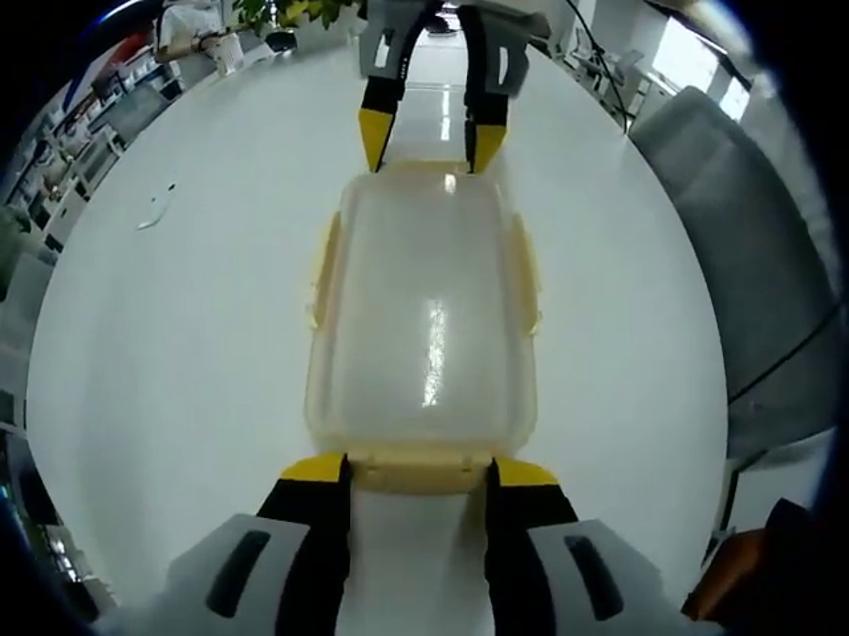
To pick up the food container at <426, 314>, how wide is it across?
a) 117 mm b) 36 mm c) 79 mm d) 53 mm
a
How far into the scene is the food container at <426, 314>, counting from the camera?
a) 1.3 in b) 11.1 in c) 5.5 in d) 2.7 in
c
